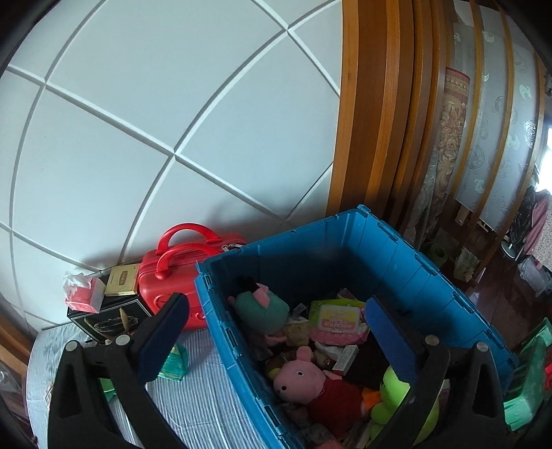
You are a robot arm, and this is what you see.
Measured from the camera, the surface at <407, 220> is 88.1 centimeters away.
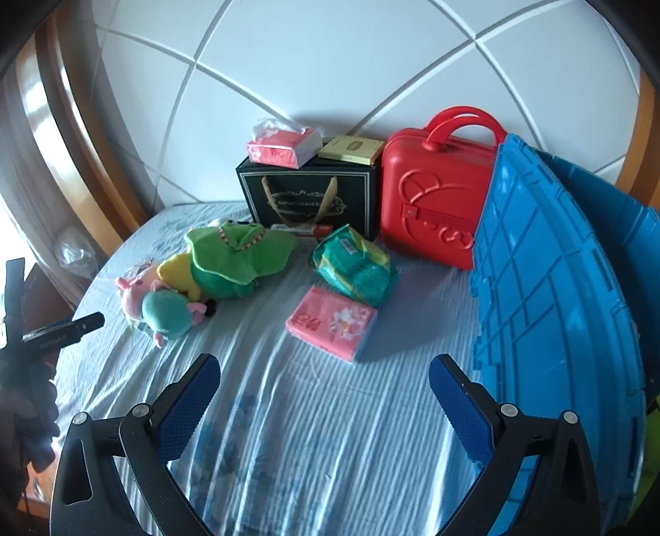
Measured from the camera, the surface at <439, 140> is 31.9 centimeters away.
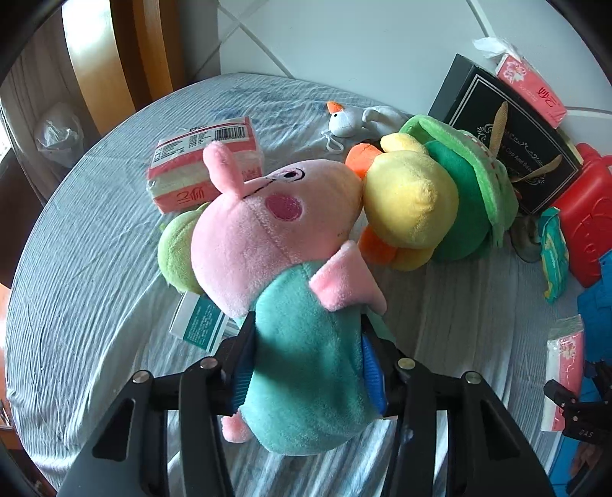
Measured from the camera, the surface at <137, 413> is 4.6 centimeters away.
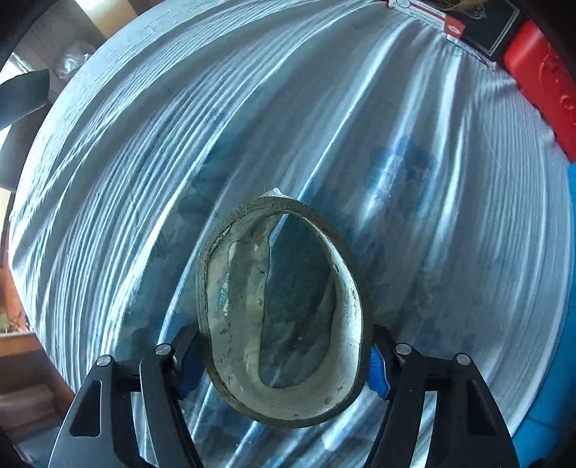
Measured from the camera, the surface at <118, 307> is 12.5 centimeters away.
